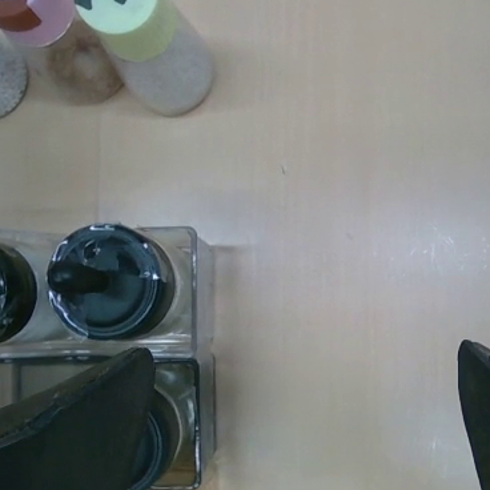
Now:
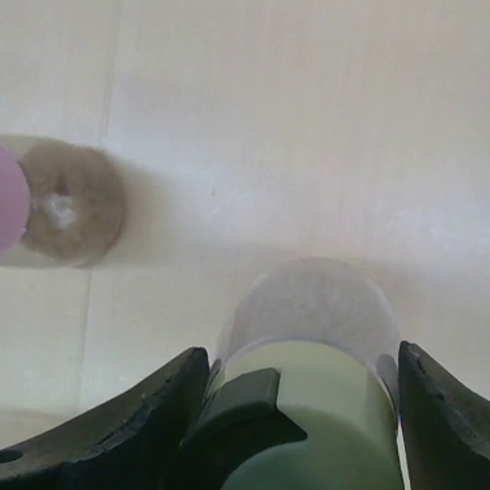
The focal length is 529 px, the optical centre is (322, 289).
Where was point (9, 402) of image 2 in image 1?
[55, 209]
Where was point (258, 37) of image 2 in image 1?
out of view
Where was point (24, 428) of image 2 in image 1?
[66, 226]
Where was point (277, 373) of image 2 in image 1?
moved
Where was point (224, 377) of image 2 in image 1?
moved
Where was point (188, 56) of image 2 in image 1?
out of view
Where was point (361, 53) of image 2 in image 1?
out of view
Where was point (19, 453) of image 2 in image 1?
on the gripper
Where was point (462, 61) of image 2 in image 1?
out of view
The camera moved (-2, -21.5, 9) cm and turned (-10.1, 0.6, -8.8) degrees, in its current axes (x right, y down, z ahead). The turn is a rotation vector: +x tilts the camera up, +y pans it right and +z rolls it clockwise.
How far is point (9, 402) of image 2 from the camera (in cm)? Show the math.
Match in image 1: (55, 209)
Lens distortion: small
With the camera's turn undone = (55, 209) rotated by (10.1, -0.6, 8.8) degrees = (58, 66)
Parallax in y = 66 - 402 = -336 px
Pixels from centre = 66 - 289 = -223 px
Depth = (focal length * move down - pixels from centre * move ahead) / parallax = (529 * (-21.5) - (-223) * 9) / (-336) = (-11373.5 - (-2007)) / (-336) = -9366.5 / (-336) = 27.9 cm
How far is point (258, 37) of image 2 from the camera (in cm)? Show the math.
Match in image 1: out of view, so can't triangulate
Depth by eye ~ 24.8 cm
